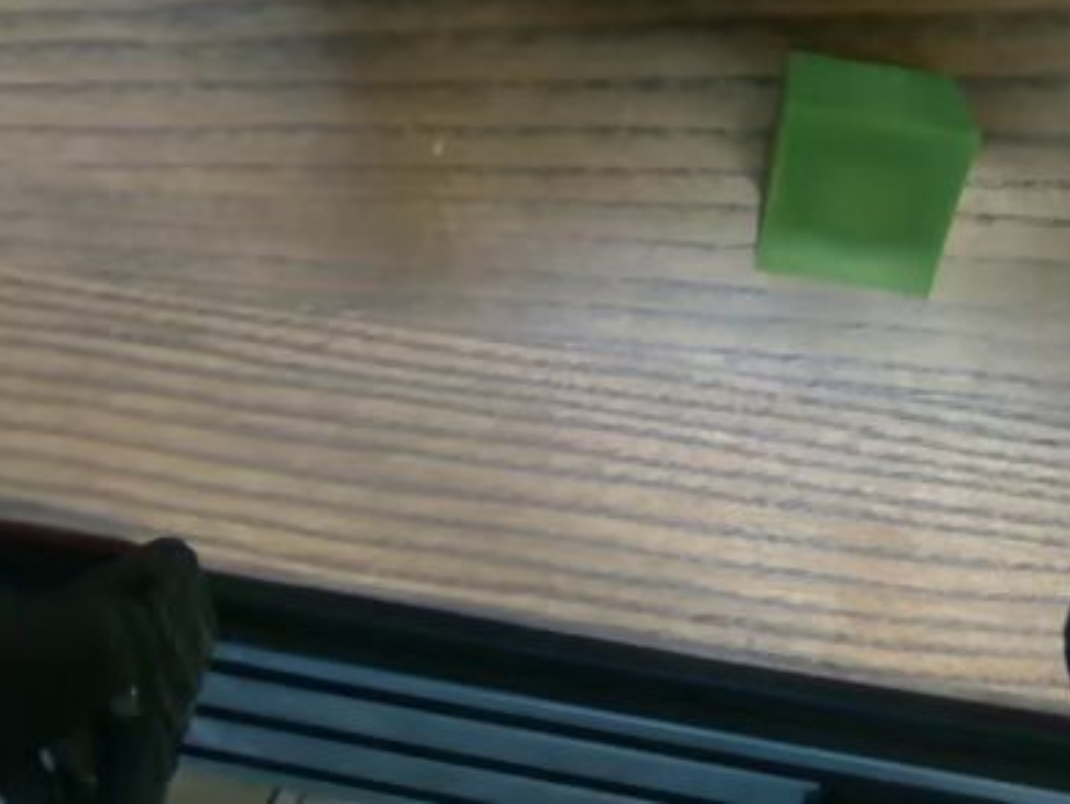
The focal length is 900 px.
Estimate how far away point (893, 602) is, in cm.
20.1
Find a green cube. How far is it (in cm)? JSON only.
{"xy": [876, 133], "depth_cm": 12.0}
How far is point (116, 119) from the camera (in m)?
0.17
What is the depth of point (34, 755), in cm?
7.2
